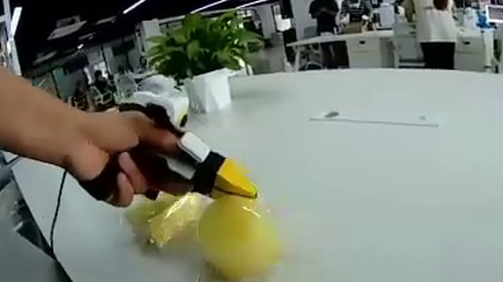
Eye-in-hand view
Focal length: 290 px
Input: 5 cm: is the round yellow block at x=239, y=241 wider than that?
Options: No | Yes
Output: Yes
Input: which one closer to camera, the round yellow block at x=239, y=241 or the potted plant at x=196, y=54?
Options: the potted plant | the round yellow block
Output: the round yellow block
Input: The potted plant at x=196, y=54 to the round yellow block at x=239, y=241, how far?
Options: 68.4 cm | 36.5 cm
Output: 68.4 cm
